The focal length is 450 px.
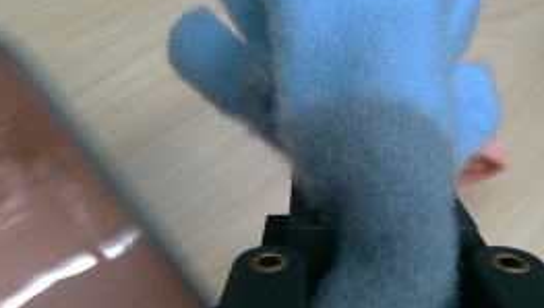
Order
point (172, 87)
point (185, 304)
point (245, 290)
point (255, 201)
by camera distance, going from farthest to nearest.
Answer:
1. point (172, 87)
2. point (255, 201)
3. point (185, 304)
4. point (245, 290)

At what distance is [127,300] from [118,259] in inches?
0.78

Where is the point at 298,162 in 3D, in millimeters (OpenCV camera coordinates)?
(6, 2, 89)

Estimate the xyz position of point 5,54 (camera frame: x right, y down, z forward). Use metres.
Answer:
(-0.092, -0.035, 0.168)

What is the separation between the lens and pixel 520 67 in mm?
307

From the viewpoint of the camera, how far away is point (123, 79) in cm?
26.6

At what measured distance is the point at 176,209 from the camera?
234mm

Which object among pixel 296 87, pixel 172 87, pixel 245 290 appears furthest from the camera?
pixel 172 87

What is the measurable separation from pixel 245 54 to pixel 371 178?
0.040 metres

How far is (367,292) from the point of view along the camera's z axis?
75 mm

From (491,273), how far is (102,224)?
0.641 feet

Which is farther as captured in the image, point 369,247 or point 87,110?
point 87,110

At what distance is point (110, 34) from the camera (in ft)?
0.919

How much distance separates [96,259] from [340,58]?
173mm

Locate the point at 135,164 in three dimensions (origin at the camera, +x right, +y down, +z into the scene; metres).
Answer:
(-0.070, 0.005, 0.243)

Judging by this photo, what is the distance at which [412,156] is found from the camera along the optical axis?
80mm

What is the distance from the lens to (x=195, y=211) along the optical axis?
234 mm

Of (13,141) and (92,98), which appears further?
(92,98)

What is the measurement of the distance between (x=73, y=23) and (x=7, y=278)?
0.150 m

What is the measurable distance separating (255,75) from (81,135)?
179 millimetres

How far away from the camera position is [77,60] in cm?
26.9

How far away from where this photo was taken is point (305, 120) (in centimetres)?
8.8

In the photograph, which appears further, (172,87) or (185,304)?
(172,87)
